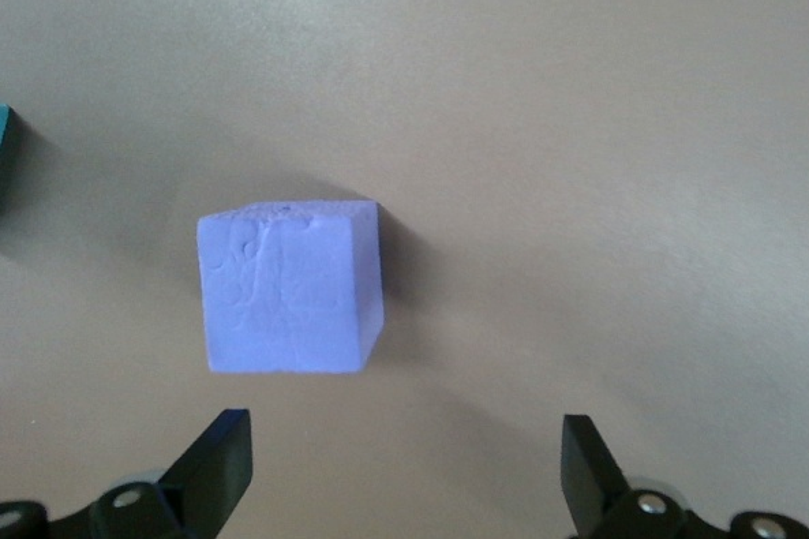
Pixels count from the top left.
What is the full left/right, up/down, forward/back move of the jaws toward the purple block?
left by 1.8 inches, up by 1.9 inches, forward by 1.4 inches
